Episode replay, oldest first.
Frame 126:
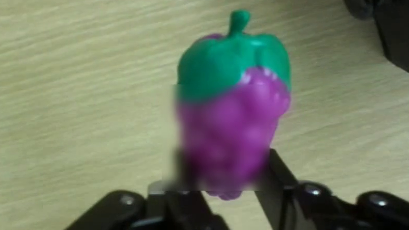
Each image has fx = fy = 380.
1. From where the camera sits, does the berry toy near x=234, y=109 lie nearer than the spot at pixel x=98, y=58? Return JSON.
{"value": true}
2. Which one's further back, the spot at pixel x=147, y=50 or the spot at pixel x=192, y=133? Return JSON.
{"value": "spot at pixel x=147, y=50"}
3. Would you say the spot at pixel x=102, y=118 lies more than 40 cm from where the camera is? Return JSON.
{"value": false}
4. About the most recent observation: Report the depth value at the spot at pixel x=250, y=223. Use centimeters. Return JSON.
{"value_cm": 33.5}
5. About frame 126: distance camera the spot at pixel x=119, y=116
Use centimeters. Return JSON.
{"value_cm": 27.4}
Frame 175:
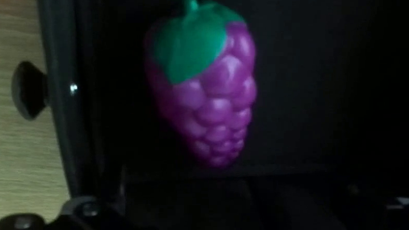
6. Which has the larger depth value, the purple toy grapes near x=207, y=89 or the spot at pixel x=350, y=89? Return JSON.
{"value": "spot at pixel x=350, y=89"}
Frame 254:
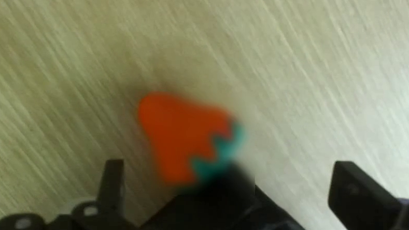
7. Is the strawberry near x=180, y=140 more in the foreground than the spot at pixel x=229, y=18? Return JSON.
{"value": true}
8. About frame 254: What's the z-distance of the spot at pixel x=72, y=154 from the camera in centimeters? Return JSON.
{"value_cm": 19.1}
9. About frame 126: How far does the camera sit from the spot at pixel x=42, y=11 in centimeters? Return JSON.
{"value_cm": 23.3}
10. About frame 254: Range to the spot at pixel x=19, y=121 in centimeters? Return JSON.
{"value_cm": 18.0}
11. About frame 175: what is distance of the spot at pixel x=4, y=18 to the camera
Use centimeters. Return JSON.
{"value_cm": 16.5}
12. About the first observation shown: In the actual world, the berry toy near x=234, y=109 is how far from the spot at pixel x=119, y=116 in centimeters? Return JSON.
{"value_cm": 15.8}
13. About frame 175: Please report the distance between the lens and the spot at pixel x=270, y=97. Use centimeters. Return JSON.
{"value_cm": 20.3}
